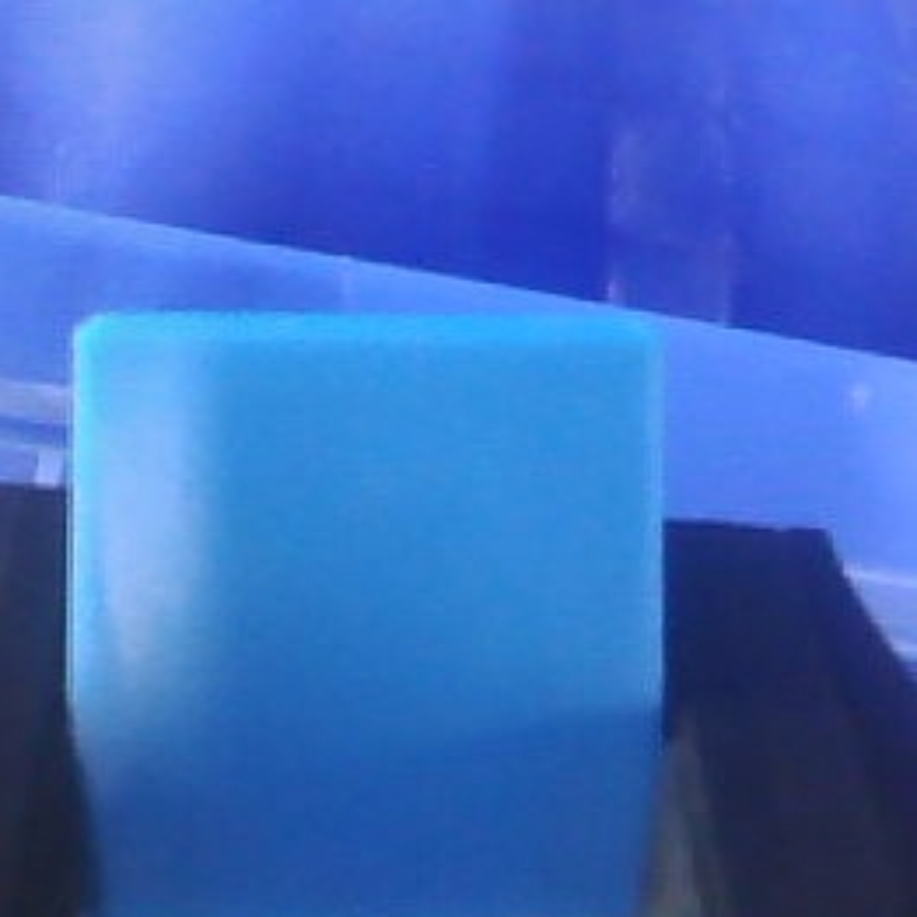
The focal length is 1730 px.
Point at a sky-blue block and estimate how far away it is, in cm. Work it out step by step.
Pixel: (372, 537)
Endpoints: (75, 623), (659, 623)
Apparent span = 659 − 75 = 584 px
Physical span ≈ 3.3 cm
Distance = focal length × physical span ÷ apparent span = 1730 × 3.3 ÷ 584 = 9.8 cm
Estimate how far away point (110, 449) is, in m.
0.096
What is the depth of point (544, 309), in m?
0.144
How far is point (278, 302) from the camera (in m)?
0.156
